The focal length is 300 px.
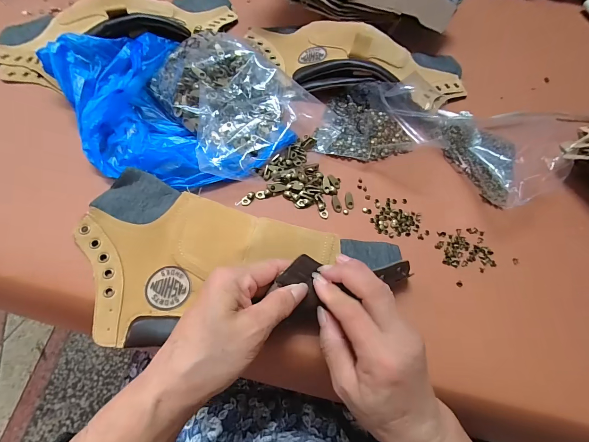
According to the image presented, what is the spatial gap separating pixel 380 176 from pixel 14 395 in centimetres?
122.4

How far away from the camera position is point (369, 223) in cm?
31.8

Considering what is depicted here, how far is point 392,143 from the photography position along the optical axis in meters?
0.363

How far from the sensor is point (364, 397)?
0.648ft

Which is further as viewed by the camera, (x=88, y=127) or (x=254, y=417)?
(x=254, y=417)

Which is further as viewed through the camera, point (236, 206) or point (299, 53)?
point (299, 53)

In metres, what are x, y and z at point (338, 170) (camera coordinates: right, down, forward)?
(0.051, -0.059, 0.344)

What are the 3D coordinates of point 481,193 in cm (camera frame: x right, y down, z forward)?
(21.7, -3.1, 34.2)

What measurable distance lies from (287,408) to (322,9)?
0.557 metres

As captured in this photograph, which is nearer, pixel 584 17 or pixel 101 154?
pixel 101 154

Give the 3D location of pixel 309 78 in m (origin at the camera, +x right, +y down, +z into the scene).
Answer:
(0.019, -0.183, 0.381)

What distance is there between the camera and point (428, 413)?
0.205m

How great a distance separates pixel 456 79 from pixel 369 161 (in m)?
0.197

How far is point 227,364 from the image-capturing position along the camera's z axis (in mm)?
178

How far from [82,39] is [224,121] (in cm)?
17.3

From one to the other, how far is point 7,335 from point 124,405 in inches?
46.10

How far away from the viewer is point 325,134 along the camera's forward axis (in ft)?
1.189

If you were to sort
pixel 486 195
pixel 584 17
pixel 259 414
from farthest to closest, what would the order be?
pixel 584 17
pixel 259 414
pixel 486 195

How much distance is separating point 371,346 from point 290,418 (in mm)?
265

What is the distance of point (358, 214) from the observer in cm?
32.2

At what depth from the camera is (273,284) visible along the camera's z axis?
22.2 cm

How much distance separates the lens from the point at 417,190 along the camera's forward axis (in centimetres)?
34.4

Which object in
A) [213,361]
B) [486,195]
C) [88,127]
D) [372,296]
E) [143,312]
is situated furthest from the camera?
[486,195]
